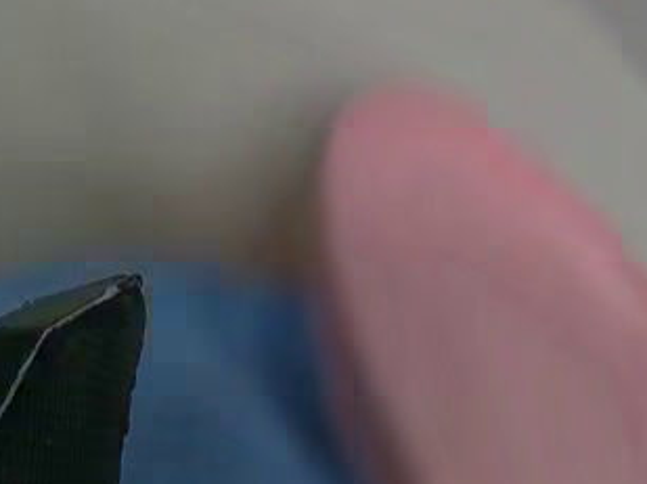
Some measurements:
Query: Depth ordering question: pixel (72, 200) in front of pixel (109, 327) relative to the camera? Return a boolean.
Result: False
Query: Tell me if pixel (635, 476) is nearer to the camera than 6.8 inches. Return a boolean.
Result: False
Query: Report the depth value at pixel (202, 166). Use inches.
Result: 7 inches.
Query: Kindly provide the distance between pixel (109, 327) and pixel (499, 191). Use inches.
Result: 7 inches.
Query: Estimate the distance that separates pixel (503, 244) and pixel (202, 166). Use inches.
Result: 4 inches.
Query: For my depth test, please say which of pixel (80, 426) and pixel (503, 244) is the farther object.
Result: Pixel (503, 244).
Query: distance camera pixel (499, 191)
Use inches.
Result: 10 inches.
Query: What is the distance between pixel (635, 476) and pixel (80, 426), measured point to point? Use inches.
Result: 8 inches.
